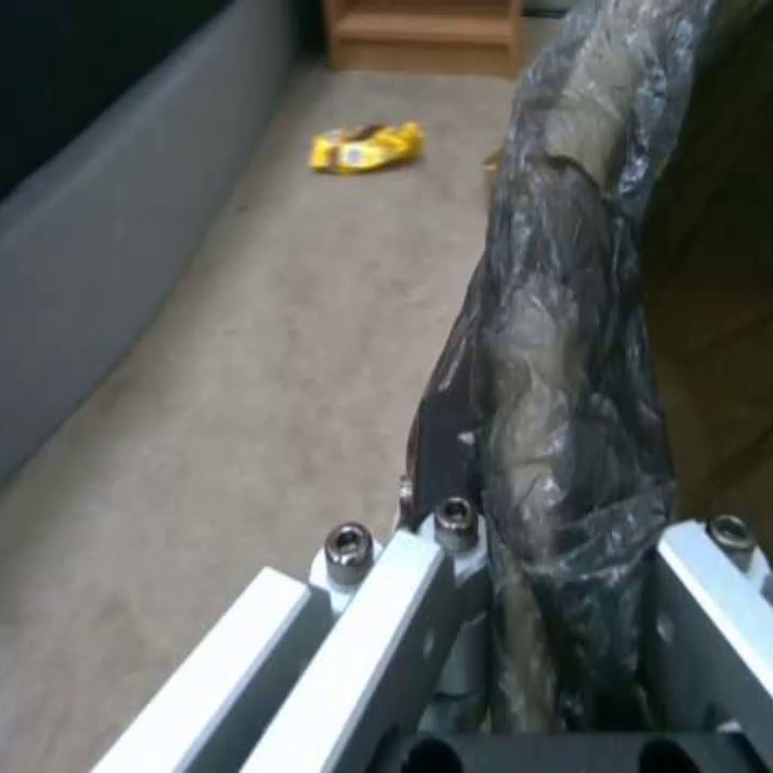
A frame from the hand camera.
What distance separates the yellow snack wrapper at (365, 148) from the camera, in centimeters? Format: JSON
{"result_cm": 87.0}
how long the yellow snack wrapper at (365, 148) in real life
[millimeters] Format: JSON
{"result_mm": 191}
